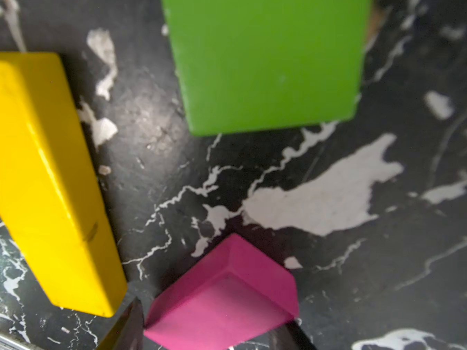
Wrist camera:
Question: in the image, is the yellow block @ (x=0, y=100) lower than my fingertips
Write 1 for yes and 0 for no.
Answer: 0.

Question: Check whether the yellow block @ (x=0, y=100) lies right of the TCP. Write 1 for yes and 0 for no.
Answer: 0

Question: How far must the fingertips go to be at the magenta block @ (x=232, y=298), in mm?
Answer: My estimate: 29 mm.

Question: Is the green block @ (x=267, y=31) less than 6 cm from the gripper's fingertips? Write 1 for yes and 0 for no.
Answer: 0

